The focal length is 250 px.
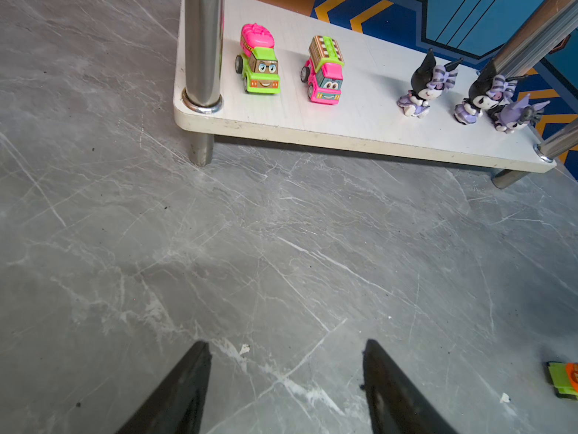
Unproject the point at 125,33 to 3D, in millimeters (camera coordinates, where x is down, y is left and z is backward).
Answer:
(-205, 195, -293)

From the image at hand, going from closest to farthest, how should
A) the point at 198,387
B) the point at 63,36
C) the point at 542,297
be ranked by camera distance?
the point at 198,387 → the point at 63,36 → the point at 542,297

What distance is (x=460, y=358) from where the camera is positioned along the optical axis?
0.239 m

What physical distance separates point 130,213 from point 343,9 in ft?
1.810

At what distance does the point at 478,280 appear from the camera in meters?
0.294

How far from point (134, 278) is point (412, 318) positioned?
245mm

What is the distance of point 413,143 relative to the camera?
0.261 meters

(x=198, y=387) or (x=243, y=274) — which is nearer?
(x=198, y=387)

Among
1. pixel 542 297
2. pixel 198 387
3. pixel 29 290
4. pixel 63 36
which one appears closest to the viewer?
pixel 198 387

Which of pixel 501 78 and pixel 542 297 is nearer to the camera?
pixel 501 78

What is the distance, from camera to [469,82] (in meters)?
0.393

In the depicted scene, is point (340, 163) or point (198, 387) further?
point (340, 163)

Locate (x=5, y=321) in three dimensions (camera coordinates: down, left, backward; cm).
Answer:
(5.9, 17.1, -15.0)

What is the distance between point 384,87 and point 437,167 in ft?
0.506

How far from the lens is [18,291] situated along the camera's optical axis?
15.8 centimetres

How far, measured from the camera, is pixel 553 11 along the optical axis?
0.342 m

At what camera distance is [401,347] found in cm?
22.5

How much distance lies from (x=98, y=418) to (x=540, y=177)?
27.24 inches

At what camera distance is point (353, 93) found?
26.9 centimetres

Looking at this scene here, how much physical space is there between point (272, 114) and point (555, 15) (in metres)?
0.447

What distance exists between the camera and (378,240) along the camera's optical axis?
27.2cm

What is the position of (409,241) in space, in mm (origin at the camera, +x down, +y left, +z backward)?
(26, -138, -287)

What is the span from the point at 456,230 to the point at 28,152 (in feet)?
1.474
